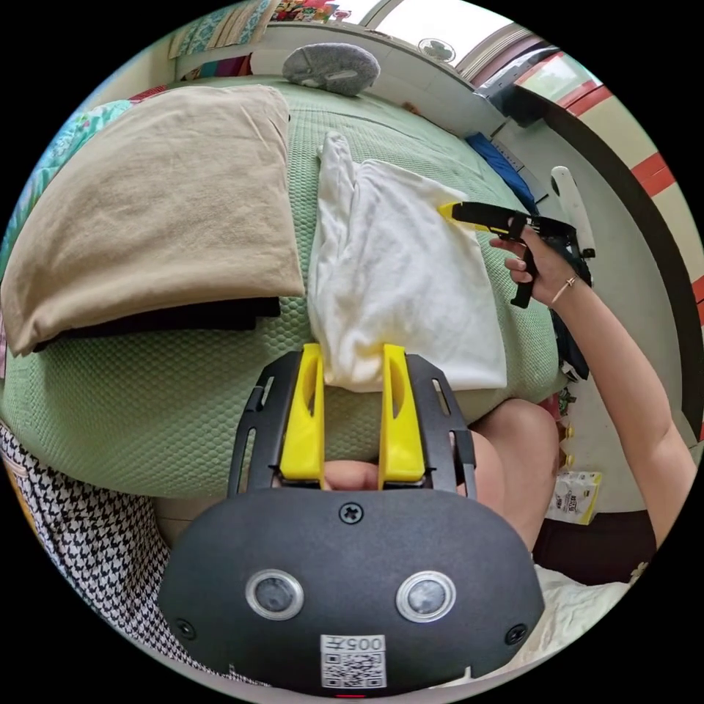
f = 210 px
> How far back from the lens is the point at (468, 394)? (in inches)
9.2
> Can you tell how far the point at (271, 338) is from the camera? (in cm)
16.9
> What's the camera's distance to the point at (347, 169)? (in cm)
18.1
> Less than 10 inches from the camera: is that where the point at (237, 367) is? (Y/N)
Y
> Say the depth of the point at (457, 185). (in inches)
14.0
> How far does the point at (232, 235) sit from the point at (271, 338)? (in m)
0.090
